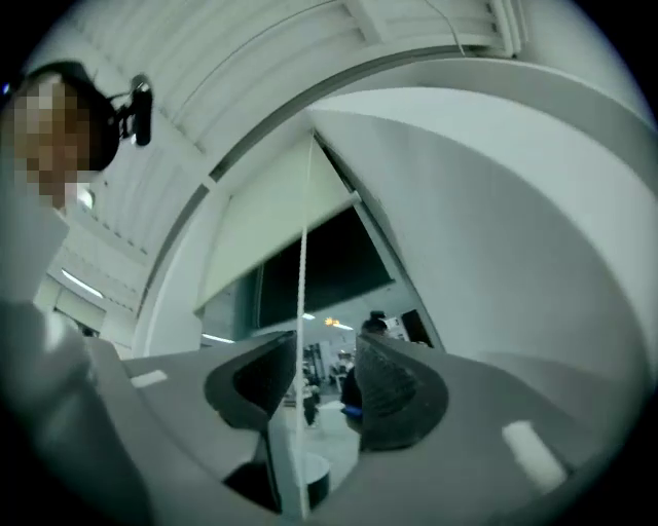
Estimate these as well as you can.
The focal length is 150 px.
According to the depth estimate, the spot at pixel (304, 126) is 31.1 inches from the camera.
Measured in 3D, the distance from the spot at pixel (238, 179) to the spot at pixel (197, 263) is 26.5 inches.
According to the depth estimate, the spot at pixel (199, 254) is 25.4 inches from the camera.
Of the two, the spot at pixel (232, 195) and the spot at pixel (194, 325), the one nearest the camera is the spot at pixel (194, 325).
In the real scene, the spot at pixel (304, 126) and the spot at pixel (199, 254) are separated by 37.5 inches, point to point.
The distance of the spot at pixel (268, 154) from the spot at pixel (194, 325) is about 41.2 inches.
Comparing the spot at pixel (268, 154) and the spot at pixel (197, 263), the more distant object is the spot at pixel (268, 154).
